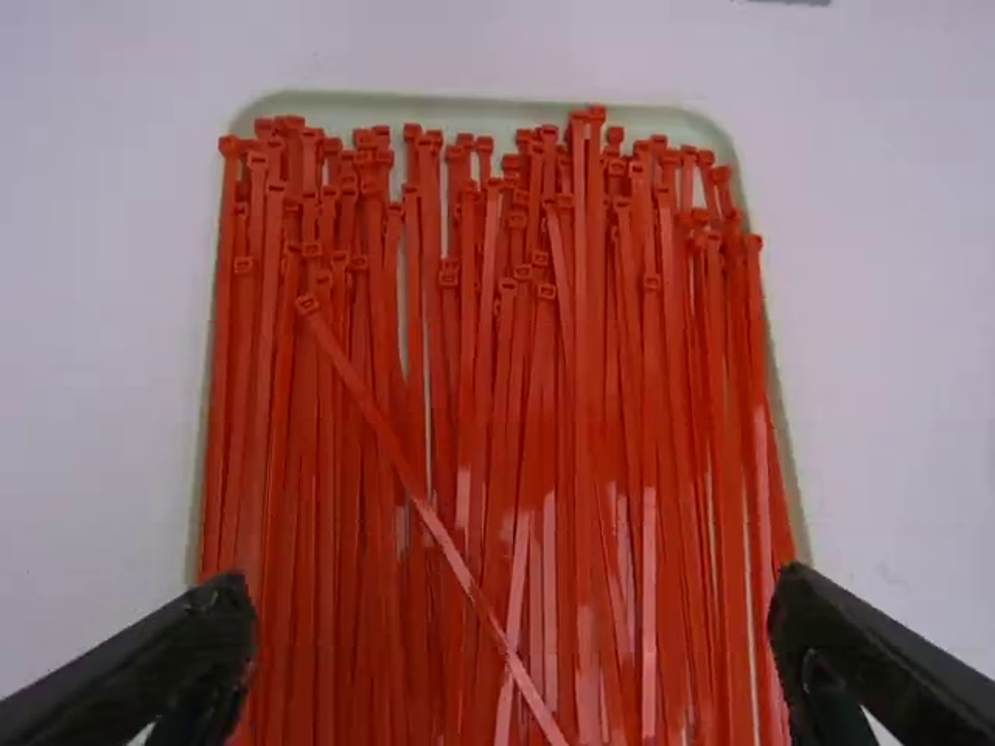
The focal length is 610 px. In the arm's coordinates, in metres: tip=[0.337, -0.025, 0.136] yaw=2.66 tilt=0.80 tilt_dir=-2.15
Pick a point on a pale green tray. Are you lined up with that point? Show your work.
Pale green tray: at (467, 104)
Going straight down, the gripper lands at: (472, 596)
Gap right in the picture ≈ -0.008 m
Gap up in the picture ≈ 0.245 m
Picture right, in the arm's axes = (cos(yaw), sin(yaw)) = (cos(2.66), sin(2.66)) = (-0.886, 0.463)
Picture up, in the arm's axes = (-sin(yaw), cos(yaw)) = (-0.463, -0.886)
Move = gap right × picture right + gap up × picture up = -0.008 × (-0.886, 0.463) + 0.245 × (-0.463, -0.886) = (-0.106, -0.221) m
New position = tip + move = (0.337, -0.025) + (-0.106, -0.221) = (0.231, -0.246) m
Distance to move = √((-0.106)² + (-0.221)²) = 0.245 m
Lined up (within 0.02 m)? 0.245 ≥ 0.02, so no
